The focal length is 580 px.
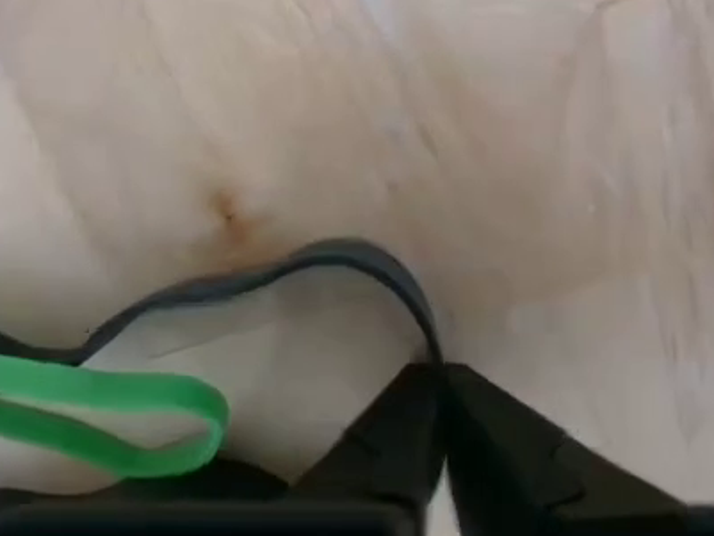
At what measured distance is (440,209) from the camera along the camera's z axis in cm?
9.8

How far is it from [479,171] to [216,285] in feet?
0.160

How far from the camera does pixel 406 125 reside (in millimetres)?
95

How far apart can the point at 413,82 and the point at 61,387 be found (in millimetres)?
76

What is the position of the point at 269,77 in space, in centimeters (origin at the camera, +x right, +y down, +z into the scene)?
(-1.4, -3.0, 9.4)

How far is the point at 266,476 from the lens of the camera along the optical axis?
0.109 meters

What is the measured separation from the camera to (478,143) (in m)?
0.095

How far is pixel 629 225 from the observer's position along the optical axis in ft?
0.315

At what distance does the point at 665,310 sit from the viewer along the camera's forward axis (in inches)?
3.91

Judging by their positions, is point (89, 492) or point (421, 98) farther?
point (89, 492)

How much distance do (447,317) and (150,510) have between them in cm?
7.3

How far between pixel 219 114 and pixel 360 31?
1.04 inches

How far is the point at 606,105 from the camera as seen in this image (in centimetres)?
9.2

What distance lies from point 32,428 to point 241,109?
2.77 inches

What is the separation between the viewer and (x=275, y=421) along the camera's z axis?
0.109m

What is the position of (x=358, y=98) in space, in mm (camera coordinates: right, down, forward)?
(0, -27, 94)

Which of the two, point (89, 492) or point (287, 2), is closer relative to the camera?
point (287, 2)

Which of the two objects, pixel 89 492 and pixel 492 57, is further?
pixel 89 492

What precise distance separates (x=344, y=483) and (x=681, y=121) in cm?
7.7

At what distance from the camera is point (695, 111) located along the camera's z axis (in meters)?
0.091

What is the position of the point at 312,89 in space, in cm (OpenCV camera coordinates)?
(-0.7, -2.9, 9.4)
